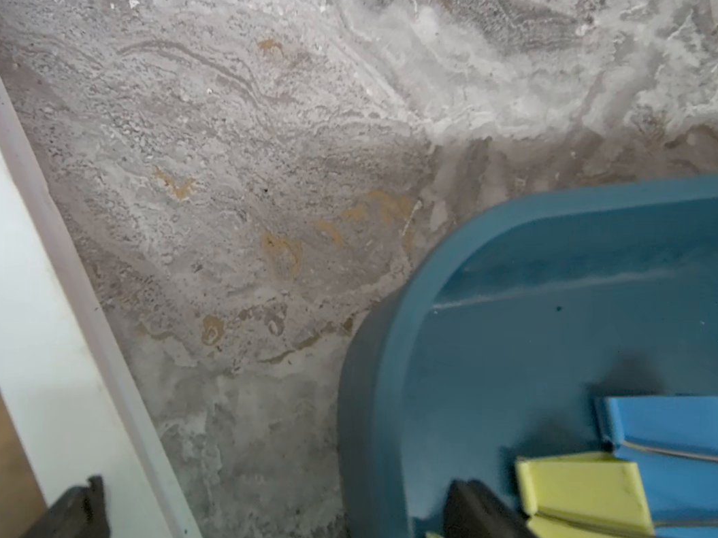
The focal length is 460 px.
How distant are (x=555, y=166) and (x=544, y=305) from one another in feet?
0.170

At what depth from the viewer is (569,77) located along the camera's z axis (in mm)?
199

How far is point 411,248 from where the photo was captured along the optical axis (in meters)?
0.166

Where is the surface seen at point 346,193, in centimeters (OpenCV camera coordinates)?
(-0.6, -2.5, 16.1)

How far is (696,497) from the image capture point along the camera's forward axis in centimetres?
16.1

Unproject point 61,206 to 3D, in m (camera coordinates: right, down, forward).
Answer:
(-0.094, -0.018, 0.129)

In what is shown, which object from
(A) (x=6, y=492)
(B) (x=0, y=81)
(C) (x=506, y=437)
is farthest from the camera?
(C) (x=506, y=437)

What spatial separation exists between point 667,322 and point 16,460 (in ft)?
0.692

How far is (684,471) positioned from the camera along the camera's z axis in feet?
0.534

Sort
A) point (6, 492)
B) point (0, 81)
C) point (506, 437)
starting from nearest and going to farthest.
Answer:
point (6, 492) < point (0, 81) < point (506, 437)

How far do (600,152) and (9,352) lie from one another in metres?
0.211

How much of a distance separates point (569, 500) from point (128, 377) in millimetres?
135

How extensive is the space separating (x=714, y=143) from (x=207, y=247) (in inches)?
8.45

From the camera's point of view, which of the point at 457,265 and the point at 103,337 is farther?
the point at 103,337

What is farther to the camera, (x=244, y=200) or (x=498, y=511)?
(x=244, y=200)

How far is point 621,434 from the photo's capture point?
0.167 meters

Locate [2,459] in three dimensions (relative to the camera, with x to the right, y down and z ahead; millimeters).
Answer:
(-72, 36, 84)

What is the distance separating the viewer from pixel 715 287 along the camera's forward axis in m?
0.202

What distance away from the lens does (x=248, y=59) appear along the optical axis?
15.5 cm

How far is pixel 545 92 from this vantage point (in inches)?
7.66

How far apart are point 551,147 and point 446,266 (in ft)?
0.384

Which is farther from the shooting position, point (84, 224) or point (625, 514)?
point (625, 514)

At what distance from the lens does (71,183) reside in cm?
13.0
